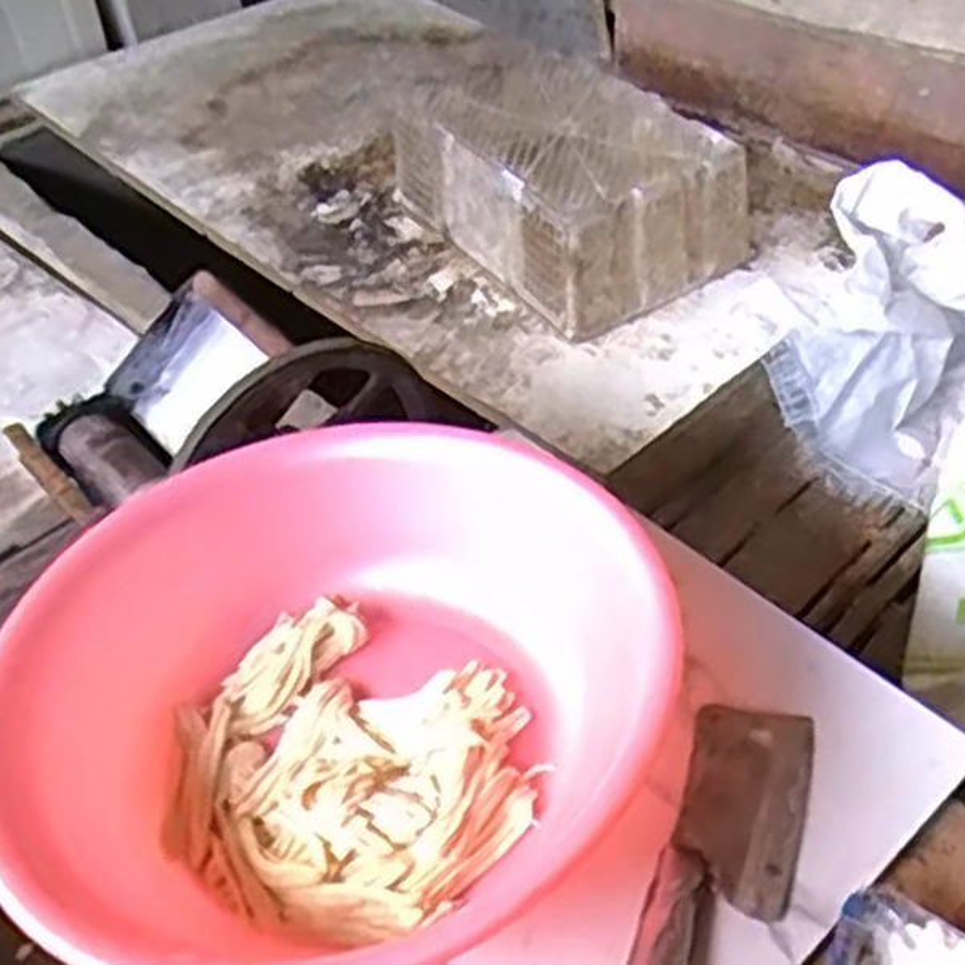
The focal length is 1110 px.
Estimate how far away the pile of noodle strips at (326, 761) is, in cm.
73.1
